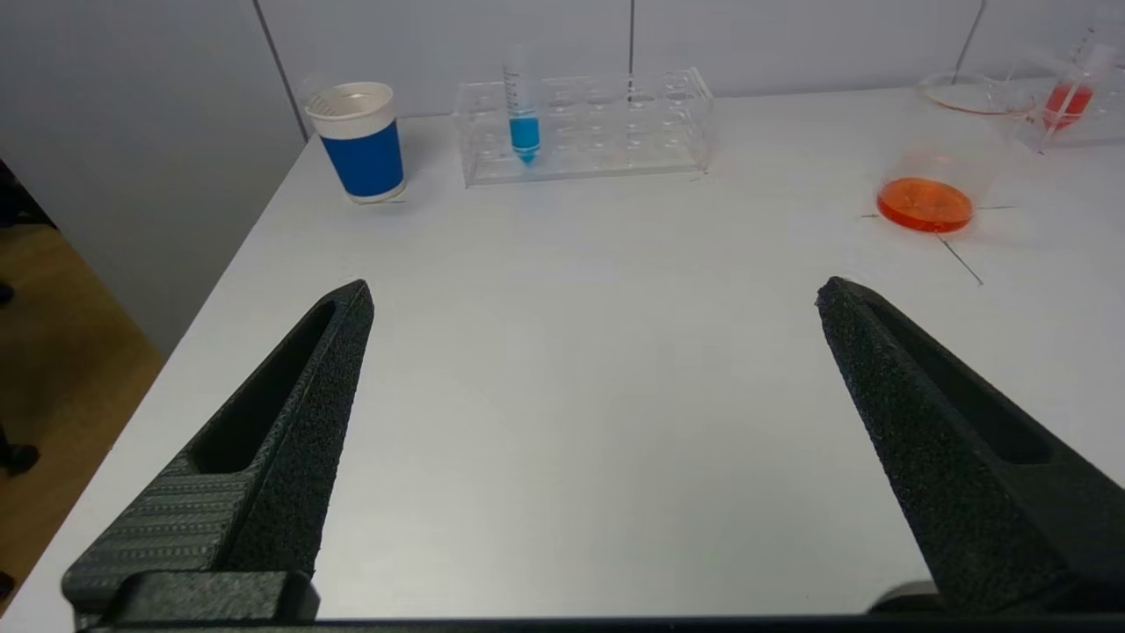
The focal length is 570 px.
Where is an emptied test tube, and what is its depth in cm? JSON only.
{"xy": [517, 84], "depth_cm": 54.3}
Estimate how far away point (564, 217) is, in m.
0.524
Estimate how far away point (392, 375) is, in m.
0.391
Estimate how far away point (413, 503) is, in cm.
32.1
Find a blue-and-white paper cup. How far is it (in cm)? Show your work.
Position in the image: (349, 108)
Endpoints: (347, 83), (363, 203)
Size in pixels = √((363 − 347)² + (203 − 83)²) = 121 px
True size ≈ 11.6 cm
Distance from the camera = focal length × true size ÷ size in pixels = 570 × 11.6 ÷ 121 = 54.6 cm
